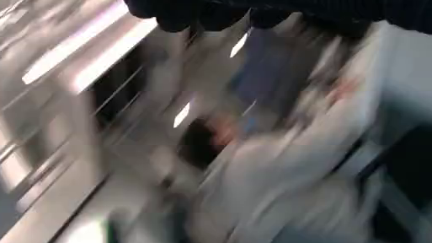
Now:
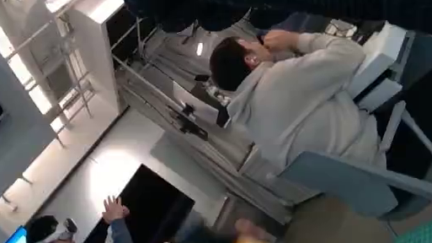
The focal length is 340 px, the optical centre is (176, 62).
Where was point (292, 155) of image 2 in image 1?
[274, 229]
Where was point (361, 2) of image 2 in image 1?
on the gripper
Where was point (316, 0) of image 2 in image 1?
on the gripper
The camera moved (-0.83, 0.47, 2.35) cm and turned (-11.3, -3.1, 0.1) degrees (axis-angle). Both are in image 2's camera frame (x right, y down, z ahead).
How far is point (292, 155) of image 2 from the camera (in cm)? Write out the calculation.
Match in image 1: (274, 229)
Lens distortion: small
Without the rotation = (274, 229) rotated by (11.3, 3.1, -0.1) degrees = (287, 154)
Parallax in x = 287 − 292 = -5 px, too small to triangulate
Estimated depth ≈ 102.5 cm
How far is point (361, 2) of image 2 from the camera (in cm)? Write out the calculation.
Match in image 1: it moves with the camera, so can't triangulate
Estimated depth ≈ 6.0 cm
